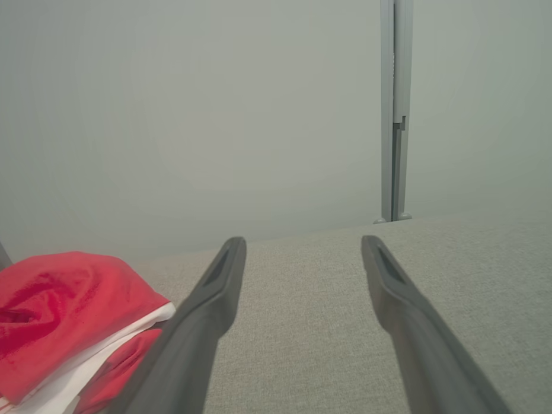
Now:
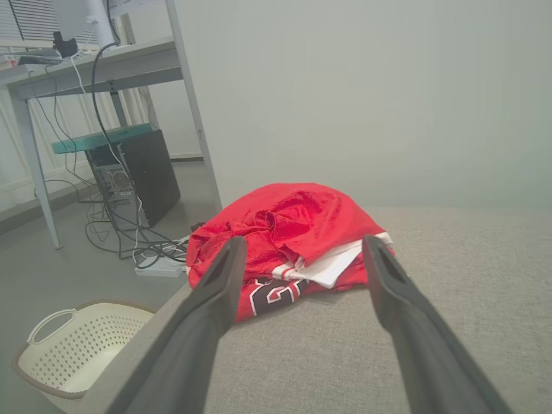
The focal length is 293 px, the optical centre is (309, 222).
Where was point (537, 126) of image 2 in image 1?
[344, 146]
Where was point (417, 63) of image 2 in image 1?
[221, 91]
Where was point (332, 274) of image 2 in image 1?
[64, 401]
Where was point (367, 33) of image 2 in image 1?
[159, 59]
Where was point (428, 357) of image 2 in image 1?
on the gripper
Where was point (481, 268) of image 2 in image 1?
[269, 328]
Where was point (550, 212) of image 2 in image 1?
[352, 234]
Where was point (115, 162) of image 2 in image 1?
out of view
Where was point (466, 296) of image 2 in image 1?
[244, 378]
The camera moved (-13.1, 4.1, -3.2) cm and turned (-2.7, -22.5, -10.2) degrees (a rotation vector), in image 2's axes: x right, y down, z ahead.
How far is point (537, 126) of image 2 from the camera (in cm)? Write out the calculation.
In image 1: (344, 146)
Lens distortion: too large to triangulate
Depth ~ 65.0 cm
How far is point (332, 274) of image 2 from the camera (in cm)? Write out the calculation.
In image 1: (64, 401)
Lens distortion: too large to triangulate
Depth ~ 29.6 cm
